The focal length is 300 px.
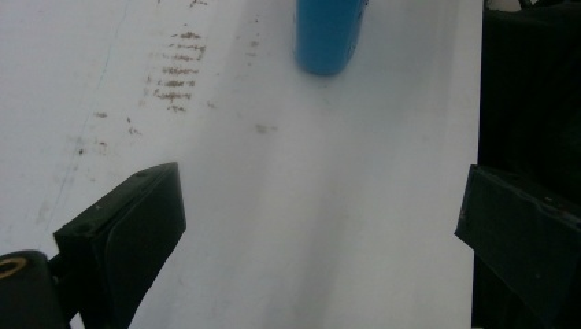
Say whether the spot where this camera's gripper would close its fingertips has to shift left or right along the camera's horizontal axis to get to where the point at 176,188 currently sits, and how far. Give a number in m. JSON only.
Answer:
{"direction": "left", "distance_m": 0.044}

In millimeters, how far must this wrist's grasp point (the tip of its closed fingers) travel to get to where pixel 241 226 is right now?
110

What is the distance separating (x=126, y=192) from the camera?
0.076m

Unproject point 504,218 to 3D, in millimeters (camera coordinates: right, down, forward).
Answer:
(50, 13, 69)

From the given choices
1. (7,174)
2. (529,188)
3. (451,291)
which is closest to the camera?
(529,188)

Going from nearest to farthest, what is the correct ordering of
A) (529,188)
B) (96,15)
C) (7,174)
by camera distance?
(529,188), (7,174), (96,15)

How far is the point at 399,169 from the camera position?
0.713 feet

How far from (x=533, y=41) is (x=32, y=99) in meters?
0.504

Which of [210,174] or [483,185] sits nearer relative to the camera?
[483,185]

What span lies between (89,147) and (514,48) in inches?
17.67

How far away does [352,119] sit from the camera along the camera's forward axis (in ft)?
0.745

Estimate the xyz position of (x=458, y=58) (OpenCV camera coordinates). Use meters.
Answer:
(0.136, -0.086, 0.240)

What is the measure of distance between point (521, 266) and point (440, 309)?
154 millimetres

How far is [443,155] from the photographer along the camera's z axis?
0.220m

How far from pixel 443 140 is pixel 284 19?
6.34 inches

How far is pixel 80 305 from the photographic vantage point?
6.3 cm

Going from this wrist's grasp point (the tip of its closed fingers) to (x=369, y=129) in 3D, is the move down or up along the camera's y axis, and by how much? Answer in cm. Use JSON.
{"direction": "up", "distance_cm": 3.4}

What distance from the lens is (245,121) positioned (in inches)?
8.96

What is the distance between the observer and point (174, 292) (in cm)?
19.8

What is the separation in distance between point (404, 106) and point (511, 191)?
0.173m

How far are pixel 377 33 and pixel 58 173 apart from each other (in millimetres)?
272

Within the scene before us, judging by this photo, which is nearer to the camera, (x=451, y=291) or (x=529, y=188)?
(x=529, y=188)

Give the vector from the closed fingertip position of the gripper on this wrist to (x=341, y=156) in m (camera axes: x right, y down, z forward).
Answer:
(0.028, -0.013, 0.106)

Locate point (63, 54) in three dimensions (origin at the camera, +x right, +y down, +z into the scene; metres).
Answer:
(-0.188, -0.092, 0.244)

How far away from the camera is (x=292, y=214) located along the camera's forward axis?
210mm

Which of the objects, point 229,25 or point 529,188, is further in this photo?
point 229,25

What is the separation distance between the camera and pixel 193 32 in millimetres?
248
